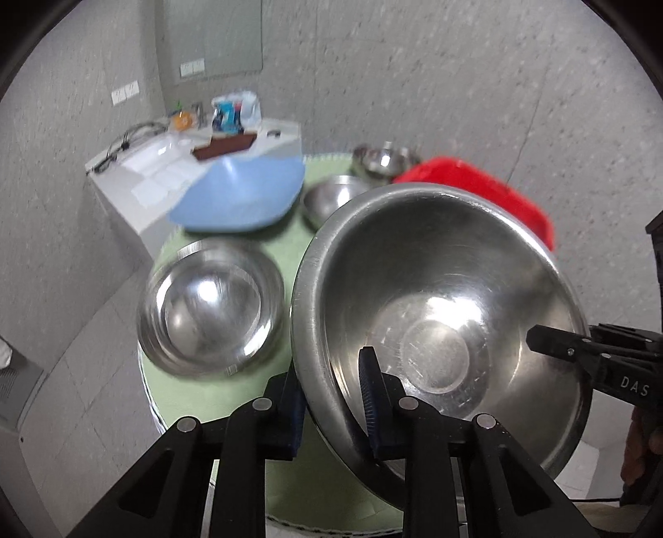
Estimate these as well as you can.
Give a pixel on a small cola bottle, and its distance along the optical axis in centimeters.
This photo doesn't show any small cola bottle.
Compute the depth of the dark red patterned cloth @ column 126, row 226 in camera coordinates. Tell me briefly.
The camera can't see the dark red patterned cloth from here.
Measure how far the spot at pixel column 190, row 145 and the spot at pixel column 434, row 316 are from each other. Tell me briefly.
The distance is about 126.6 cm.
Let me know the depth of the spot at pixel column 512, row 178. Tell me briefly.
It's 45.3 cm away.
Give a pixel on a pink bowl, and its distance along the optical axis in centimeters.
I can't see the pink bowl here.
